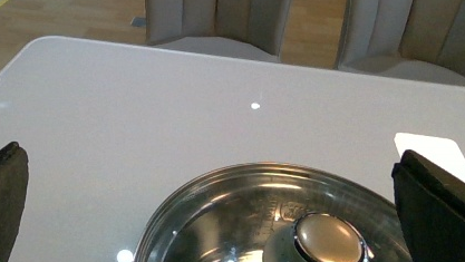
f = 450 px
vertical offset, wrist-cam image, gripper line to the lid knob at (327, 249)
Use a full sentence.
To bring the jaws onto the lid knob at (327, 249) vertically in the wrist view, the gripper should travel 15.4 cm down.
